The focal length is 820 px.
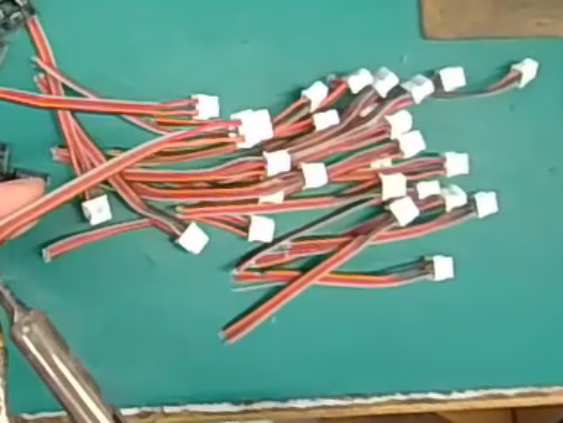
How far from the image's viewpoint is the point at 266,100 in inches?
10.88

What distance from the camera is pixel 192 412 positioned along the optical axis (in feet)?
0.910

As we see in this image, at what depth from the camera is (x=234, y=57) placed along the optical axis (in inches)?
10.74

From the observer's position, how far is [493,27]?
302mm

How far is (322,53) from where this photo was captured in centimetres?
28.3

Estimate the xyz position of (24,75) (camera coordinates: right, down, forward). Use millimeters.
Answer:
(-81, -43, 248)

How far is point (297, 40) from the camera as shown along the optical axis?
11.02 inches

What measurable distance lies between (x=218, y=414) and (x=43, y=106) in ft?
0.380

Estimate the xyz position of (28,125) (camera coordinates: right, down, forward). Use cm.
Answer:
(-8.0, -2.7, 25.0)

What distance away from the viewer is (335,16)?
28.4cm

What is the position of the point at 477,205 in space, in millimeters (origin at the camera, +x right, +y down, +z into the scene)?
(63, -4, 301)

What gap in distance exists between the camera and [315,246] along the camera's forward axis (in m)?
0.283

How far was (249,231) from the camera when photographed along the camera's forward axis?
0.898 ft
